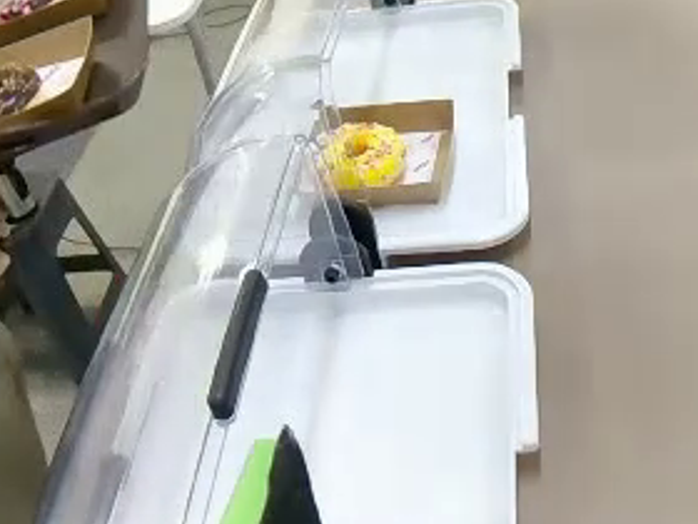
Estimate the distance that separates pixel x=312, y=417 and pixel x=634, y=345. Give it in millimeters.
about 242 millimeters
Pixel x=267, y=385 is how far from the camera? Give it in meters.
about 0.685 meters
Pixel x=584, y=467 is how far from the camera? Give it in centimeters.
about 57.8 centimeters
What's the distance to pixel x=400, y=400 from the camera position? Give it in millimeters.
about 647 millimeters
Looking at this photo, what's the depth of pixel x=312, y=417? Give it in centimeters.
about 65.1 centimeters
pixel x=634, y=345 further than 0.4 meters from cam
yep
